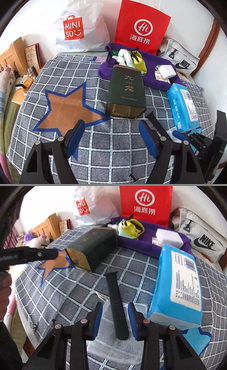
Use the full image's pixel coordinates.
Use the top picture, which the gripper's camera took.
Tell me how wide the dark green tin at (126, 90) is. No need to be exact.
About 8 cm
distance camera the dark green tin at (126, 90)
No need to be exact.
About 17 cm
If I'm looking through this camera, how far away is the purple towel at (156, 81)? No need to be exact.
About 25 cm
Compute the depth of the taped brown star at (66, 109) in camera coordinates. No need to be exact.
About 19 cm
